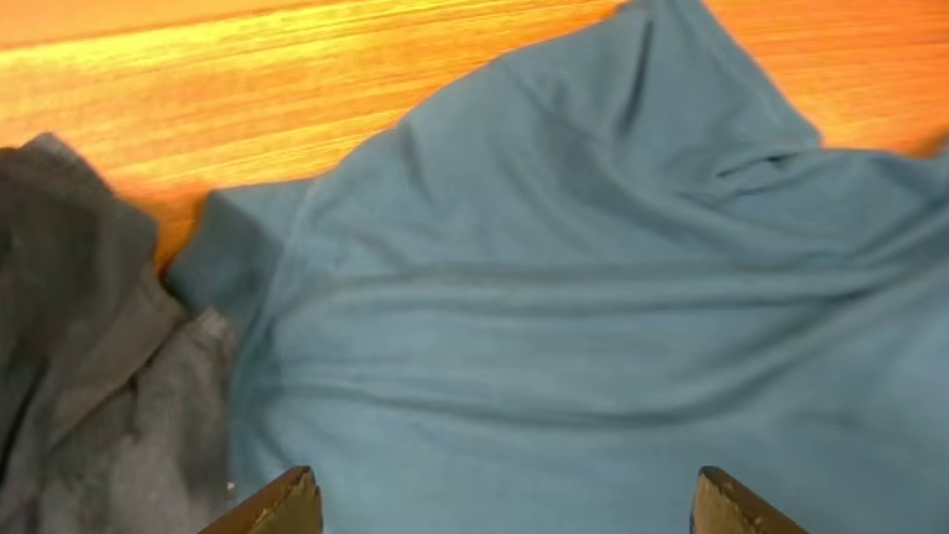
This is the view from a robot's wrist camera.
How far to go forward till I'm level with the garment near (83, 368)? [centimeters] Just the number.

14.0

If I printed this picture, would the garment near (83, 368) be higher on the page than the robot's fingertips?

yes

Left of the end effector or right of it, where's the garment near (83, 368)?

left

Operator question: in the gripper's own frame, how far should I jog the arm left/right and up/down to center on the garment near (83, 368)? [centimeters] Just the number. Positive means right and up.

(-18.7, -6.9)

